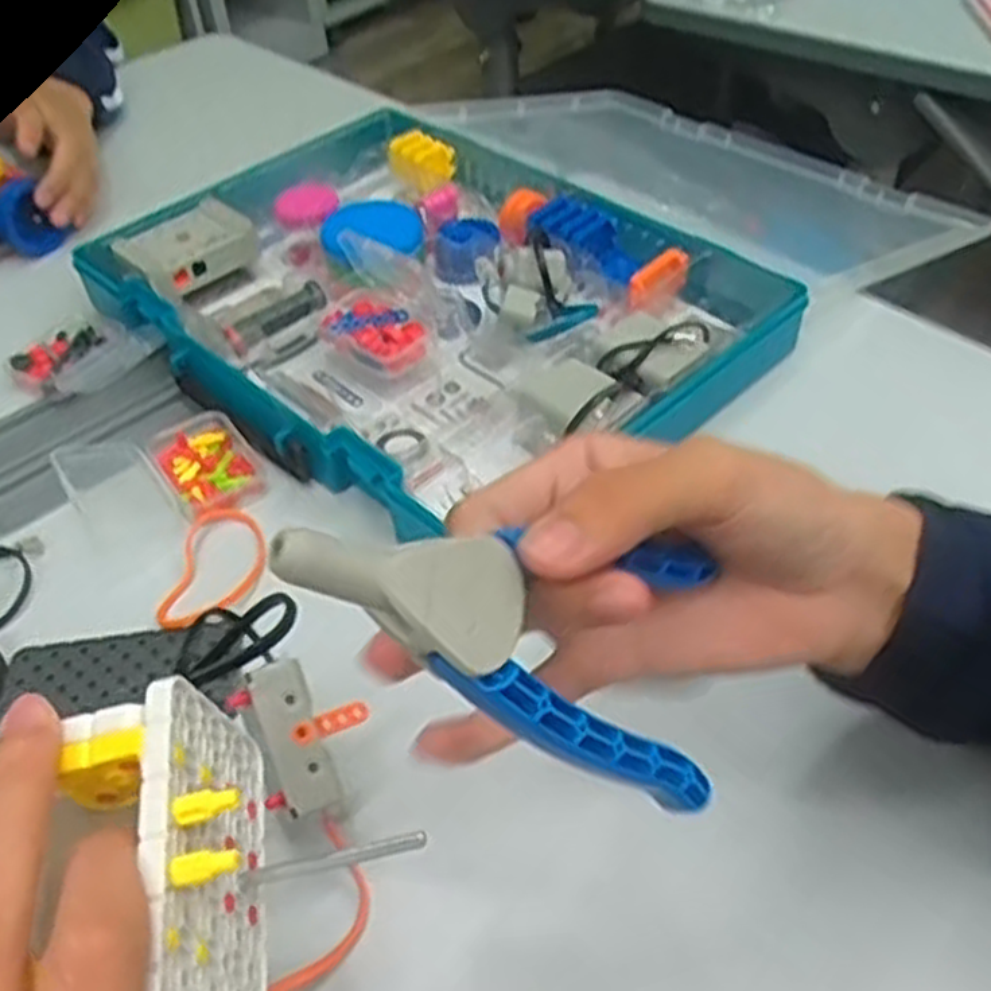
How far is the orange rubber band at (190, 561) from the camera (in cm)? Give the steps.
Edge pixels: (231, 507), (183, 629)
Actual size: about 6.2 cm
Size in the image = sqrt((231 - 183)^2 + (629 - 507)^2) = 131 px
Focal length: about 1000 px
Depth = focal length * actual size / size in the image = 1000 * 6.2 / 131 = 47.3 cm
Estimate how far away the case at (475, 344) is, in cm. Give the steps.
Edge pixels: (76, 251), (804, 311)
Actual size: about 42.3 cm
Size in the image = sqrt((804 - 76)^2 + (311 - 251)^2) = 730 px
Depth = focal length * actual size / size in the image = 1000 * 42.3 / 730 = 57.9 cm
